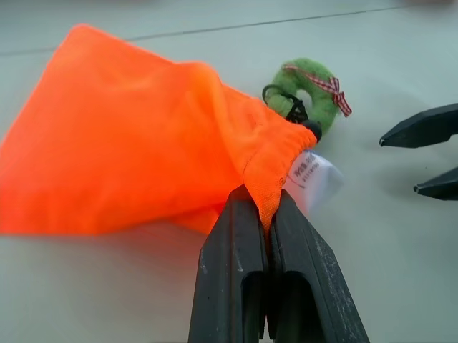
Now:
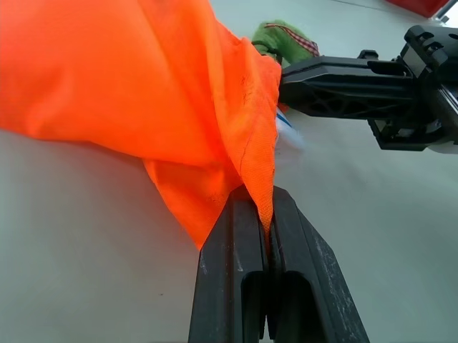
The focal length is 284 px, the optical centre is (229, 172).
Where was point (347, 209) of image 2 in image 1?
[382, 247]
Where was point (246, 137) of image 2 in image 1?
moved
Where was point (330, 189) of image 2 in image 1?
[361, 228]
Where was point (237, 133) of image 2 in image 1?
moved
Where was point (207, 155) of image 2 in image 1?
hidden
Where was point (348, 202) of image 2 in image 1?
[382, 240]
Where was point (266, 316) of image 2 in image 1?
on the gripper
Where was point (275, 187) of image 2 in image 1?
on the gripper
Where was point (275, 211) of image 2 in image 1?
on the gripper
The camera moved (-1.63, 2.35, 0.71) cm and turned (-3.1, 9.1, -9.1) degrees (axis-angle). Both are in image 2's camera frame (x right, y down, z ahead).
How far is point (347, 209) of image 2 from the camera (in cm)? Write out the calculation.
In image 1: (382, 247)
Lens distortion: small
Without the rotation = (382, 247) rotated by (3.1, -9.1, 9.1) degrees = (315, 244)
Shift in y = 244 − 209 = 35 px
Pixels from centre = 244 − 172 = 72 px
Depth = (focal length × move down − pixels from centre × move ahead) / shift = (284 × 2.35 − 72 × 0.71) / 35 = (667.4 − 51.12) / 35 = 616.28 / 35 = 17.6 cm
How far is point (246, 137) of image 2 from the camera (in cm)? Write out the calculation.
In image 1: it moved, so can't triangulate
Estimated depth ≈ 8.7 cm
